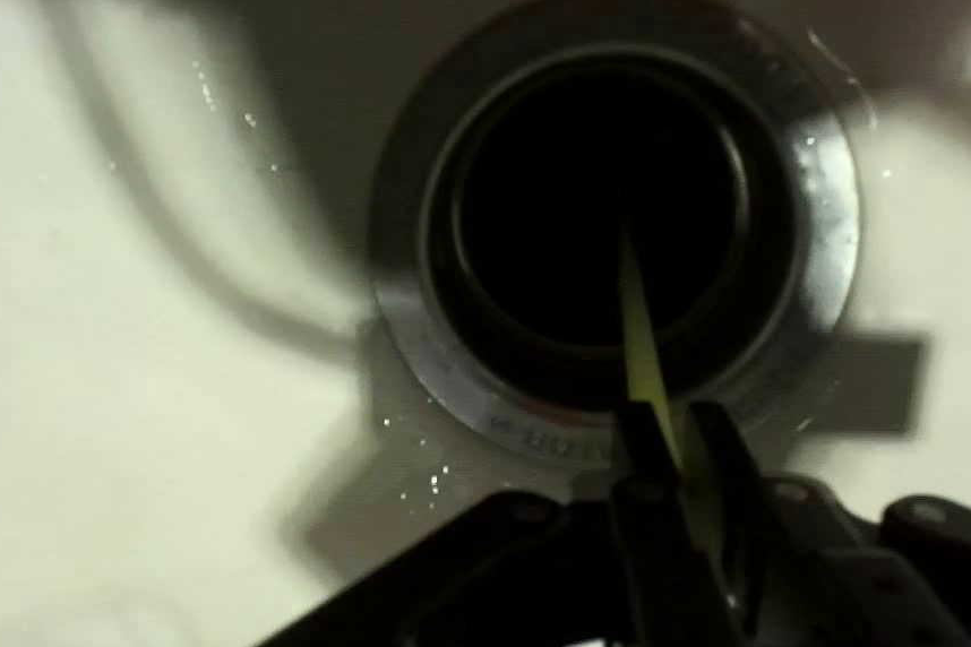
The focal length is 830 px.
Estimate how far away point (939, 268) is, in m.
0.194
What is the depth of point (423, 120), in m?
0.183
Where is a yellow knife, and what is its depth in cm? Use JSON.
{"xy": [643, 353], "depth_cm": 18.4}
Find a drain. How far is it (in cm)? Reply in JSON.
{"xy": [832, 221], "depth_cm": 19.2}
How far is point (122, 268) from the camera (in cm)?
19.2
